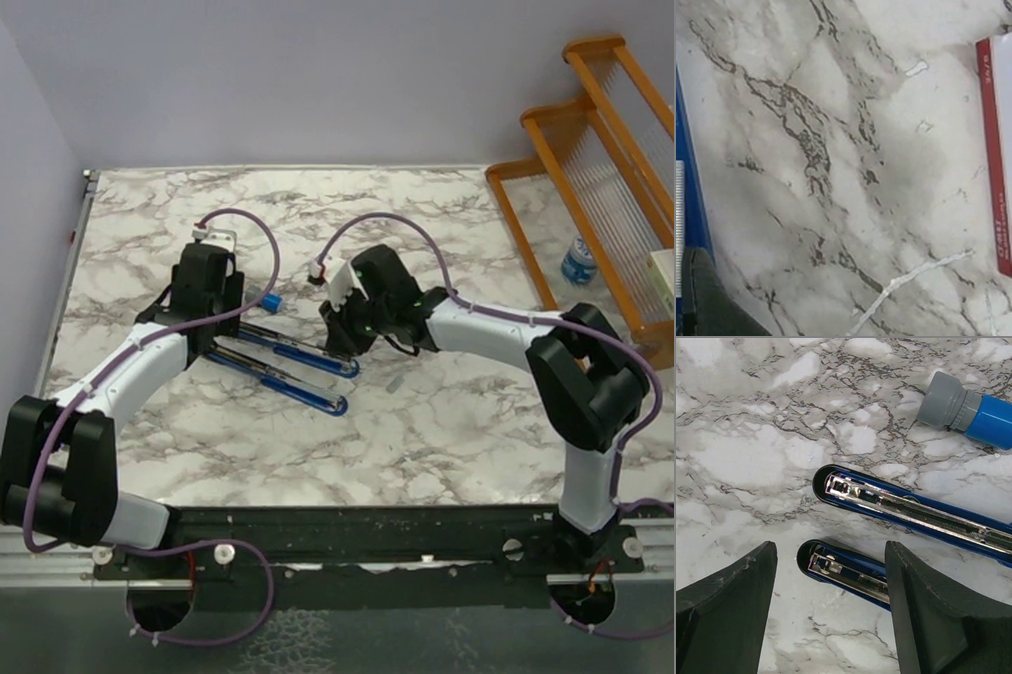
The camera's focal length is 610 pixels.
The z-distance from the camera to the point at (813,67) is 18.7 centimetres.
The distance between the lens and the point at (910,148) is 19.1 centimetres.
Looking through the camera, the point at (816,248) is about 18.8 centimetres away.
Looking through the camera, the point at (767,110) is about 18.6 centimetres away.
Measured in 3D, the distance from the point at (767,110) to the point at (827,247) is 4.5 centimetres.
